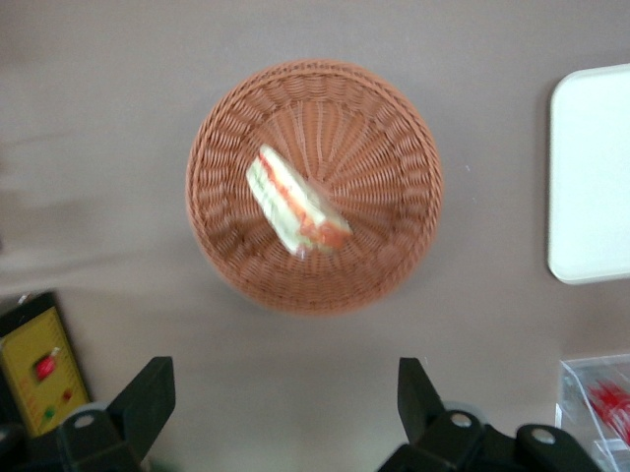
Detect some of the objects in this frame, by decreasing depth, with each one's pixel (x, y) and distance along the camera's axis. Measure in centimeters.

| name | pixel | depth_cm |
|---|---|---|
| clear plastic box | [575, 414] | 56.5 |
| white plastic tray | [589, 226] | 49.8 |
| red object | [47, 365] | 48.7 |
| yellow black control box | [41, 382] | 47.4 |
| brown wicker basket | [351, 134] | 45.9 |
| wrapped sandwich | [302, 219] | 36.9 |

